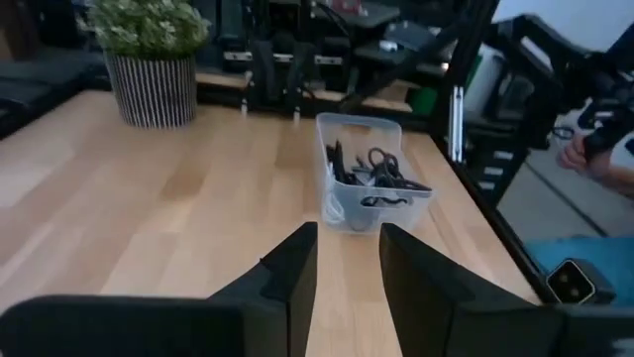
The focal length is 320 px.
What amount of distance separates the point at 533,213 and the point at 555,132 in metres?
1.567

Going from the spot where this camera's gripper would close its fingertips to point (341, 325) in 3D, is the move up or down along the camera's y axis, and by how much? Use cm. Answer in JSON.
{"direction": "down", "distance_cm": 12.1}

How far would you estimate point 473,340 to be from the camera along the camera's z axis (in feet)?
0.172

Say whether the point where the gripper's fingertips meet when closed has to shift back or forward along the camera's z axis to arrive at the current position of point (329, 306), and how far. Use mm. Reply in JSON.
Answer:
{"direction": "forward", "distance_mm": 218}

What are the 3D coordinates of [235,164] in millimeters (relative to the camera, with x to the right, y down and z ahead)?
(-132, -28, 503)

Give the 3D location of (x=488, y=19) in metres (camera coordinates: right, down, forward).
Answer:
(0.308, -0.297, 0.579)

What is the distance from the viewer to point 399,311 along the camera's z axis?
0.282ft

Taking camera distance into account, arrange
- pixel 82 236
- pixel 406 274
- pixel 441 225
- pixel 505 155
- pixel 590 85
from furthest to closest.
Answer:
pixel 505 155
pixel 590 85
pixel 441 225
pixel 82 236
pixel 406 274

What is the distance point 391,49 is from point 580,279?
889 mm

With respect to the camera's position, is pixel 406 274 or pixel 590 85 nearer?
pixel 406 274

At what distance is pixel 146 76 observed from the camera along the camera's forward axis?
49.7 centimetres

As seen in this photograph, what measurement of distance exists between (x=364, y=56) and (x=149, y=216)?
2.764ft

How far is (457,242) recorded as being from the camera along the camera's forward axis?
1.440 feet

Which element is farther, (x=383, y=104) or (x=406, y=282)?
(x=383, y=104)

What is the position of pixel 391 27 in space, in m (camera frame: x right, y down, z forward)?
(0.262, -0.564, 1.162)

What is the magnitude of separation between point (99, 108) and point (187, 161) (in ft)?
0.794

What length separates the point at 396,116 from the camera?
730mm

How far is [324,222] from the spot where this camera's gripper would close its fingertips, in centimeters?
31.9

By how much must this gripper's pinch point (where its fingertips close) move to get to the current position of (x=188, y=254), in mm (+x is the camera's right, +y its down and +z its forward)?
(-154, 60, 241)

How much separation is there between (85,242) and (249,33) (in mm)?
388

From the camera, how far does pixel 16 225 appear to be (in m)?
0.342

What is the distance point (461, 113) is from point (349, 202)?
15.91 inches

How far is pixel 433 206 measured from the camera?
1.628 feet

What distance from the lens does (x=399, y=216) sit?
1.309 ft

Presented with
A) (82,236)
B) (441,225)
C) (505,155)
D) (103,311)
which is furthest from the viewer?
(505,155)

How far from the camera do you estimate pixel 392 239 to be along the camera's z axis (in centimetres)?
9.0
